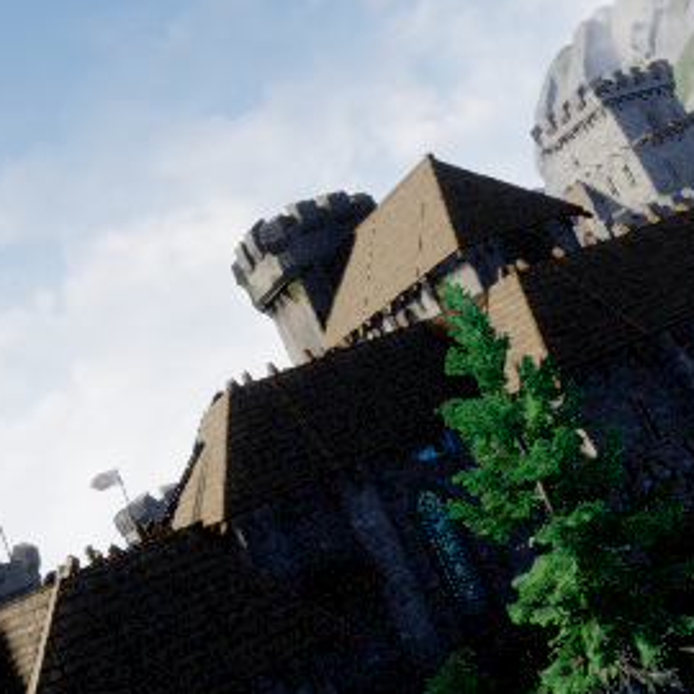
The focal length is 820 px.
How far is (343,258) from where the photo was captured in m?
47.8

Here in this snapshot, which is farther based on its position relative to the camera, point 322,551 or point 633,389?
point 633,389

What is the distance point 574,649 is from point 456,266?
68.8 ft

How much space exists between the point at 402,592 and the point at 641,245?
1341cm

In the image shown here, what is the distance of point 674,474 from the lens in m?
23.5

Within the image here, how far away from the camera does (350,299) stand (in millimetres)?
44688

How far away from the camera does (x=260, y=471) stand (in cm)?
2200

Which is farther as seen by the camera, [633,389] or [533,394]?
[633,389]

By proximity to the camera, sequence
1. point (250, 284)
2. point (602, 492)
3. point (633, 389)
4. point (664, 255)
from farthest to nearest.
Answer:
1. point (250, 284)
2. point (664, 255)
3. point (633, 389)
4. point (602, 492)

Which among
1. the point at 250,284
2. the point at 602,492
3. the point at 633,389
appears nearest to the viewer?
the point at 602,492

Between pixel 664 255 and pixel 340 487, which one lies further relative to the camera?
pixel 664 255

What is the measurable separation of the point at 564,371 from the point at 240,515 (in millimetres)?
9212

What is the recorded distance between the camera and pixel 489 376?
1748cm

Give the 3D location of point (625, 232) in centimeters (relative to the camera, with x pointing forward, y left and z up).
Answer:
(2823, -919, 397)

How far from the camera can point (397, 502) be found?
23.4 m

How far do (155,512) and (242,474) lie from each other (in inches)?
1958

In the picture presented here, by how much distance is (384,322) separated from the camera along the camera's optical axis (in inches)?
1615

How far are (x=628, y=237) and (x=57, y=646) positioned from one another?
815 inches

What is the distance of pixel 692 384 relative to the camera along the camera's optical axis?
24.1m

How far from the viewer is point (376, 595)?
22.4m

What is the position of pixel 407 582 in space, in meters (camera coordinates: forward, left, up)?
(22.61, -1.47, -6.05)

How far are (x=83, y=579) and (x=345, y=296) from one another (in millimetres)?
29099

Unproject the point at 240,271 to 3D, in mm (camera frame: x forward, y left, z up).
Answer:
(53040, 7123, 5127)
